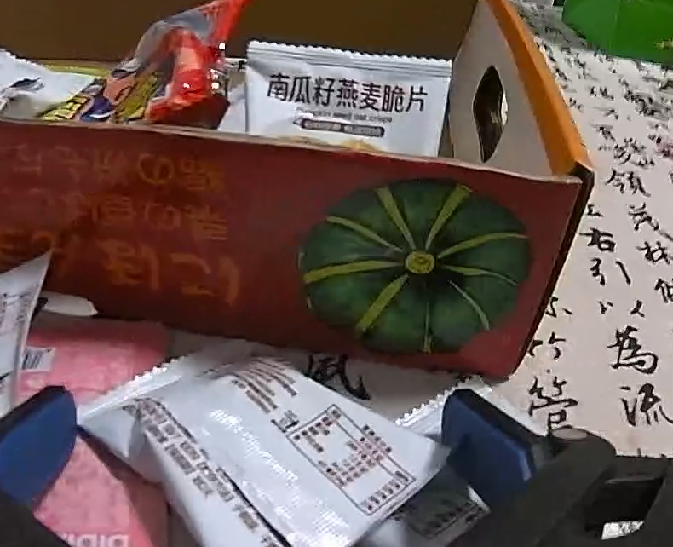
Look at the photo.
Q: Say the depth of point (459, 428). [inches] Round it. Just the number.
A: 5
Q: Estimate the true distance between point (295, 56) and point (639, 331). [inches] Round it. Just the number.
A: 6
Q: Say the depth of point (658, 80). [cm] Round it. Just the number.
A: 44
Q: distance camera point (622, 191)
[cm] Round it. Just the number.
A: 29
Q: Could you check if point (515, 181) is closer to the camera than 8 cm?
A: No.
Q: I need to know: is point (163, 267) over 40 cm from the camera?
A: No.
